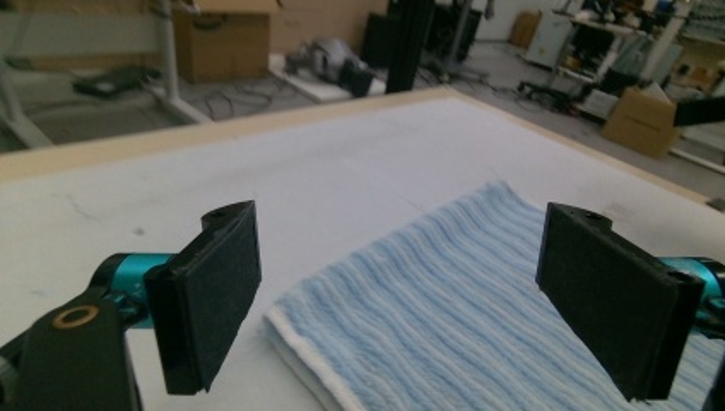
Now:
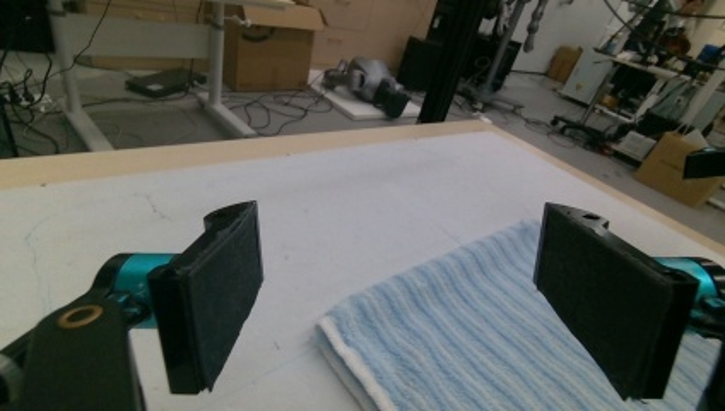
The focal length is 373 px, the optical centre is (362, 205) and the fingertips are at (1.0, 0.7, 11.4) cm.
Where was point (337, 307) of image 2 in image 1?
[288, 294]
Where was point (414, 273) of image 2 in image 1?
[373, 248]
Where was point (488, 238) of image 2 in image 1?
[452, 204]
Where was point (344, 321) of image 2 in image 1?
[295, 308]
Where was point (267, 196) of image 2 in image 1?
[211, 182]
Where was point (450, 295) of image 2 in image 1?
[414, 267]
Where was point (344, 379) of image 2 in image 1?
[299, 372]
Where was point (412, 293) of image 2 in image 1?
[372, 270]
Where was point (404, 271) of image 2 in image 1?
[362, 247]
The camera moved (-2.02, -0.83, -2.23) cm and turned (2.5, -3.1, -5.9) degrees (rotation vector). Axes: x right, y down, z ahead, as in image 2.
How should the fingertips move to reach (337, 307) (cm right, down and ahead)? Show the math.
Same point in image 1: (288, 294)
Lens distortion: small
Corrected for the turn = (288, 294) rotated by (-2.5, 3.1, 5.9) degrees = (298, 303)
Disparity in x = 298 − 337 = -39 px
Pixels from centre = 298 − 362 = -64 px
Depth = (focal length × move right − pixels from centre × move ahead) / disparity = (373 × (-2.02) − (-64) × (-2.23)) / (-39) = (-753.46 − 142.72) / (-39) = -896.18 / (-39) = 23.0 cm
Right of the camera = (x − centre x) × depth / focal length = (337 − 362) × 23.0 / 373 = -1.5 cm
Down from the camera = (y − centre y) × depth / focal length = (307 − 205) × 23.0 / 373 = 6.3 cm
From the fingertips = (right, down, depth) − fingertips = (-1.5, 6.3, 23.0) − (1.0, 0.7, 11.4) = (-2.5, 5.6, 11.6) cm
Is that point where the fingertips would close? no
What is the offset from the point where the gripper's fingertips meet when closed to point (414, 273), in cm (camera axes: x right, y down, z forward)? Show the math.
Same point in image 1: (373, 248)
Lens distortion: small
Corrected for the turn = (373, 248) rotated by (-2.5, 3.1, 5.9) degrees = (388, 267)
Disparity in x = 388 − 414 = -26 px
Pixels from centre = 388 − 362 = 26 px
Depth = (focal length × move right − pixels from centre × move ahead) / disparity = (373 × (-2.02) − 26 × (-2.23)) / (-26) = (-753.46 − (-57.98)) / (-26) = -695.48 / (-26) = 26.7 cm
Right of the camera = (x − centre x) × depth / focal length = (414 − 362) × 26.7 / 373 = 3.7 cm
Down from the camera = (y − centre y) × depth / focal length = (273 − 205) × 26.7 / 373 = 4.9 cm
From the fingertips = (right, down, depth) − fingertips = (3.7, 4.9, 26.7) − (1.0, 0.7, 11.4) = (2.7, 4.2, 15.3) cm
Is that point where the fingertips would close? no
